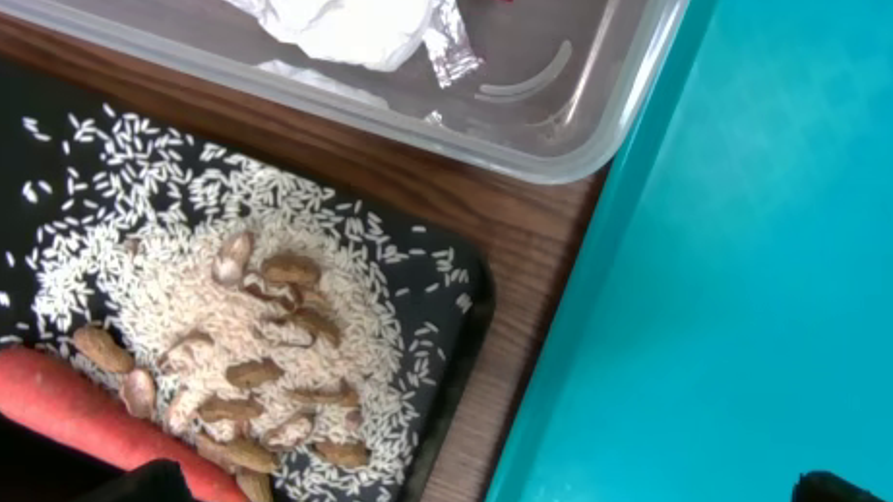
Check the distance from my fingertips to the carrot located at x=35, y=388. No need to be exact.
Roughly 27 centimetres.
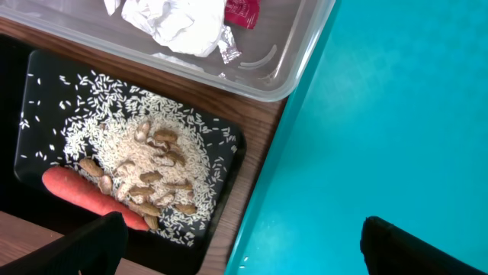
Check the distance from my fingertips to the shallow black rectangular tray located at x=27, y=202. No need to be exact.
Roughly 34 centimetres.
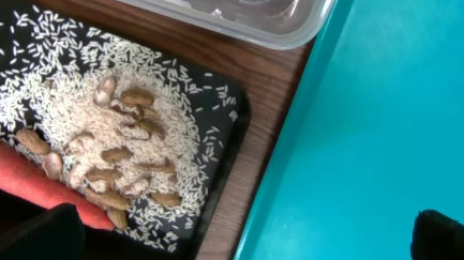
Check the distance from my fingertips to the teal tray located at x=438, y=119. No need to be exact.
Roughly 22 centimetres.
